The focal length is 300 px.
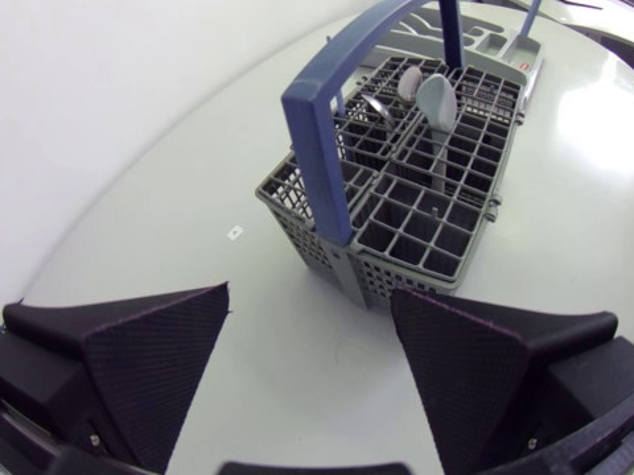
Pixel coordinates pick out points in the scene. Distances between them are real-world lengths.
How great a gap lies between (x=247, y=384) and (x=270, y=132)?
1.198 feet

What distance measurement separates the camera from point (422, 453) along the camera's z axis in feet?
0.598

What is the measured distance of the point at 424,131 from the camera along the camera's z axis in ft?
0.624

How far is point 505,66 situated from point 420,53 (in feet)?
0.546

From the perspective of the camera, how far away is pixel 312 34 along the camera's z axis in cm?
67.4

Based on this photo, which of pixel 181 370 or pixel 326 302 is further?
pixel 326 302

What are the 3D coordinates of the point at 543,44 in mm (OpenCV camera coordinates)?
(477, -388, 387)

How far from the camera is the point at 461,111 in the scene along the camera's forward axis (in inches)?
7.67

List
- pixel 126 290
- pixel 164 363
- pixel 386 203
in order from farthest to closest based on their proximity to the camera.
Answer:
pixel 126 290
pixel 386 203
pixel 164 363

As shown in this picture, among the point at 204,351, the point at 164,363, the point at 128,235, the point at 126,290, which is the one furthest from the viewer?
the point at 128,235

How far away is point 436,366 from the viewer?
0.073 metres

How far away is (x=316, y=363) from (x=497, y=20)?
89.9 centimetres

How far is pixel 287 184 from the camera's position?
202mm

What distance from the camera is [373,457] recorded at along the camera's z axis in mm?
191

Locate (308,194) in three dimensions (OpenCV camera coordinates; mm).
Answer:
(-4, -21, 144)

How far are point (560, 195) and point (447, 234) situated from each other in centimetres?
24.0

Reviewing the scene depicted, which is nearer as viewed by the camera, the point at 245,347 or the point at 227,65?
the point at 245,347

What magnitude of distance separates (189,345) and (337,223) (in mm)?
94

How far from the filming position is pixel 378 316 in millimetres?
258

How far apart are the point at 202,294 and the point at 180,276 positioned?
0.944 ft

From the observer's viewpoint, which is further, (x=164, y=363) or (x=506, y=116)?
(x=506, y=116)

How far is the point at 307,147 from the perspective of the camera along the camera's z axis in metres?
0.119

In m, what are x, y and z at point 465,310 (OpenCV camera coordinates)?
(0.035, 0.018, 0.063)
